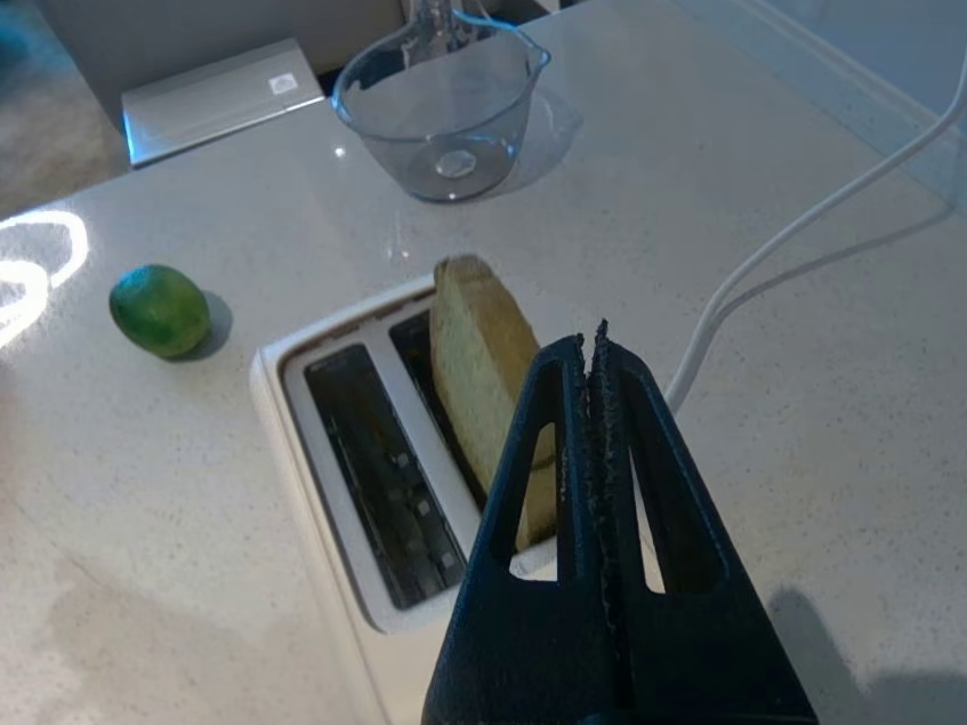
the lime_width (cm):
7
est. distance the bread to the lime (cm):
37
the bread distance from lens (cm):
25
